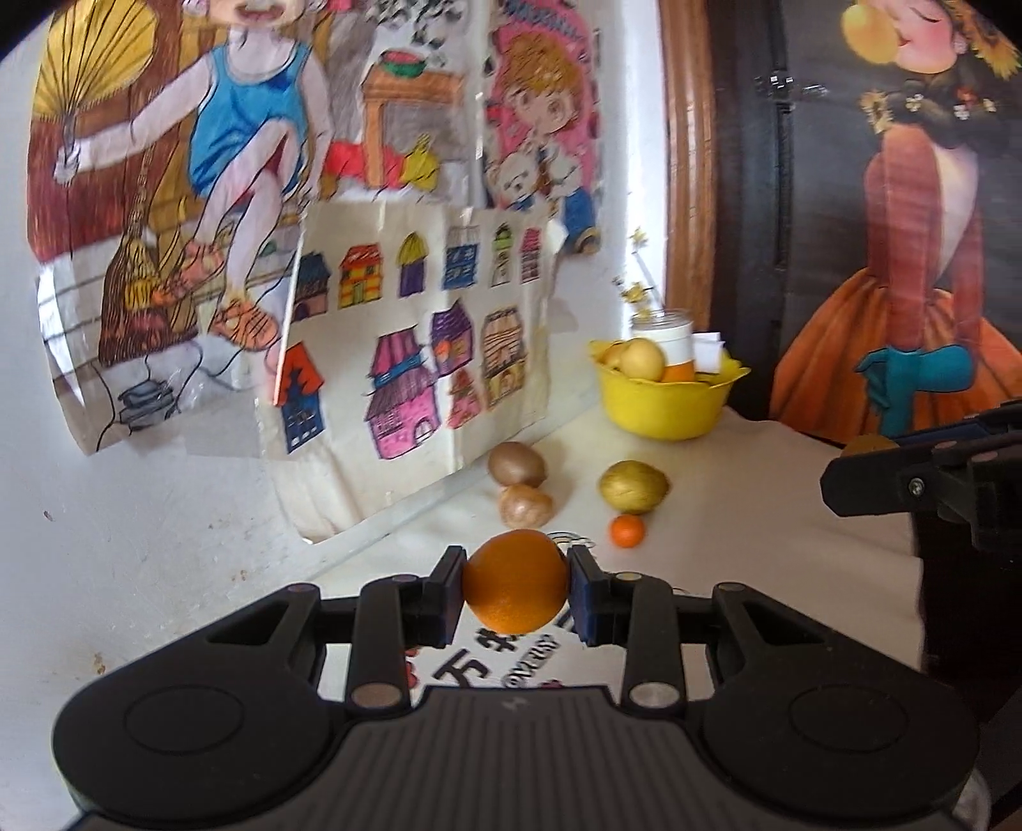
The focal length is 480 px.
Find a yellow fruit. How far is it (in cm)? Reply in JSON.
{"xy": [630, 486], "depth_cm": 44.6}
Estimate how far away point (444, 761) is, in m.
0.045
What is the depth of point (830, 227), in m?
0.651
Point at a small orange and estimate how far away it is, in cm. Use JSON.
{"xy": [516, 578], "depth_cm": 13.4}
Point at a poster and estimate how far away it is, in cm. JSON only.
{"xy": [902, 350], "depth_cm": 64.4}
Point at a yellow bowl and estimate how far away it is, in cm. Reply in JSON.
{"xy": [679, 411], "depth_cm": 56.1}
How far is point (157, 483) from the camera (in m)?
0.253
